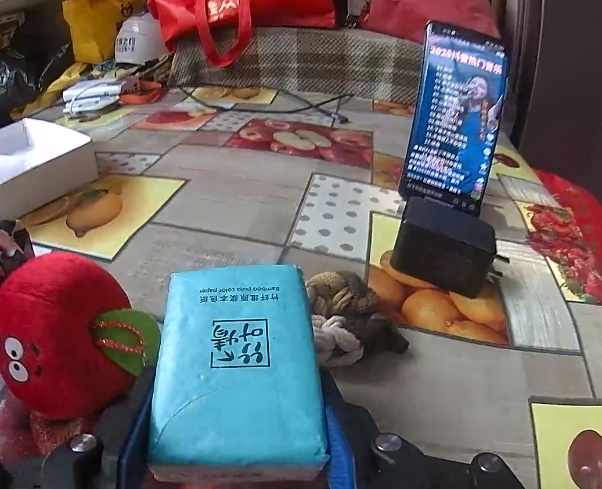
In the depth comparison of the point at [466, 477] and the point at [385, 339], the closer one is the point at [466, 477].
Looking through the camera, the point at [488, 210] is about 31.7 cm away.
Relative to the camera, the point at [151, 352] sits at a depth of 12.4 cm.
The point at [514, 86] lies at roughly 57.8 cm from the camera.
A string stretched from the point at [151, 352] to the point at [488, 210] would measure 31.9 cm.
